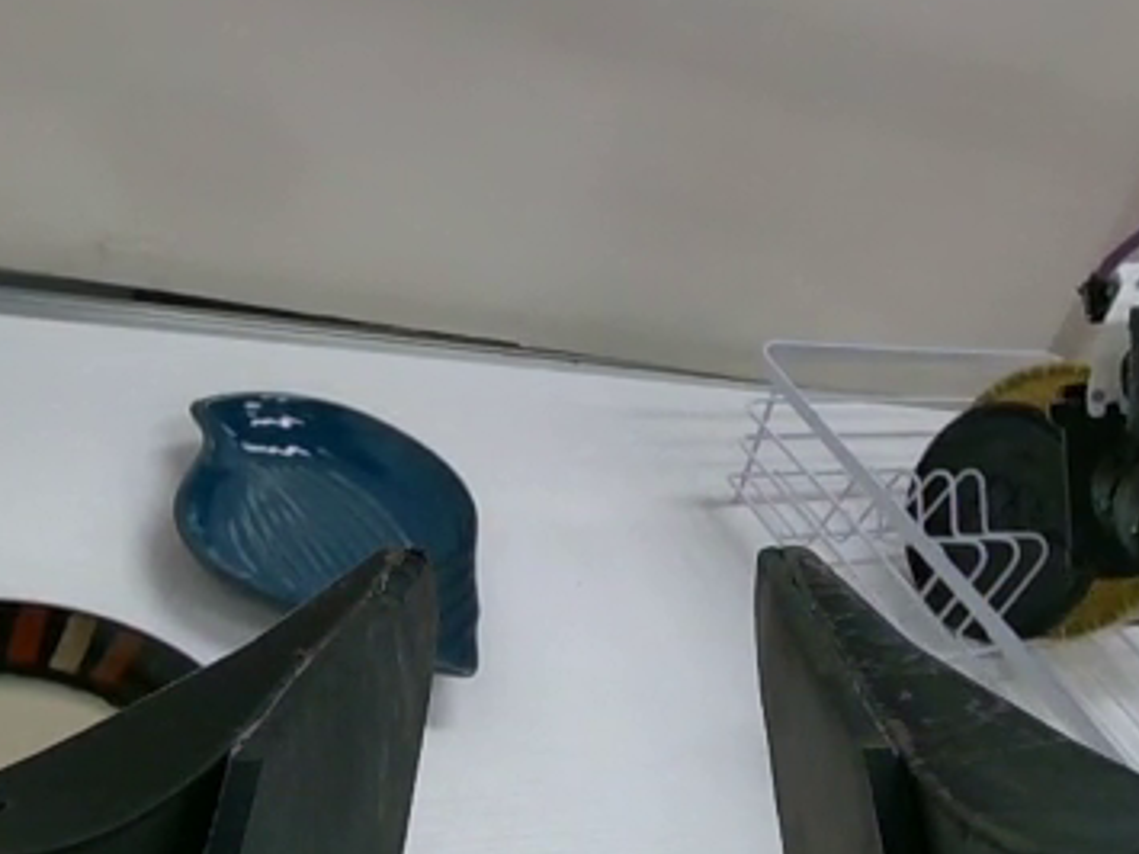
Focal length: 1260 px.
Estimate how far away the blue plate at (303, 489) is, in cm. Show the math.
True size: about 14.9 cm
Edges: (196, 459), (473, 570)
Size in pixels = sqrt((473 - 196)^2 + (570 - 459)^2) = 298 px
Depth = focal length * true size / size in pixels = 1260 * 14.9 / 298 = 63.0 cm
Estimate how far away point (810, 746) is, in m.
0.104
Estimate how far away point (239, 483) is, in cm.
63.4
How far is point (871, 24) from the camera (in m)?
0.874
